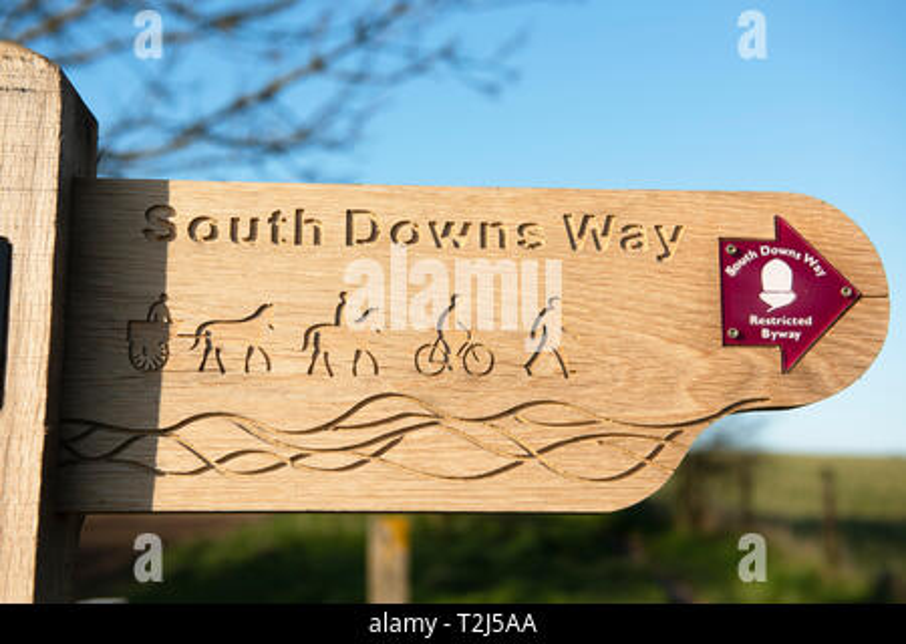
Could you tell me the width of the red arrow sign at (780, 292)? 8.6 cm
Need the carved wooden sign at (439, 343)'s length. 53.2 cm
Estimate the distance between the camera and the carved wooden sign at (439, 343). 66.5 cm
